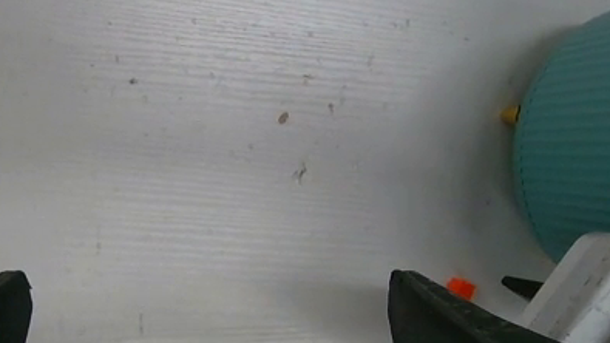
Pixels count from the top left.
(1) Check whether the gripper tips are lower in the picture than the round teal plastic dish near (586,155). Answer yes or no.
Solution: Yes.
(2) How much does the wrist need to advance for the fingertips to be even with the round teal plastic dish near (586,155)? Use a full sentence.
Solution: The fingertips would draw level with the round teal plastic dish after a forward move of 0.097 m.
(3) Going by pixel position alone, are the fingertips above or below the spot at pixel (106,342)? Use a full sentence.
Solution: In the frame, the fingertips are above the spot at pixel (106,342).
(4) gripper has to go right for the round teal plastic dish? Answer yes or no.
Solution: yes
